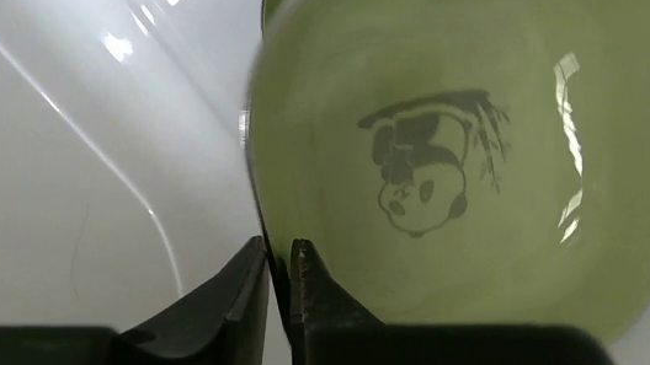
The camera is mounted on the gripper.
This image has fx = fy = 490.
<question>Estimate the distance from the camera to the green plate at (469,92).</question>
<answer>19.2 cm.</answer>
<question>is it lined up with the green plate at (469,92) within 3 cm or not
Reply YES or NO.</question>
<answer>NO.</answer>
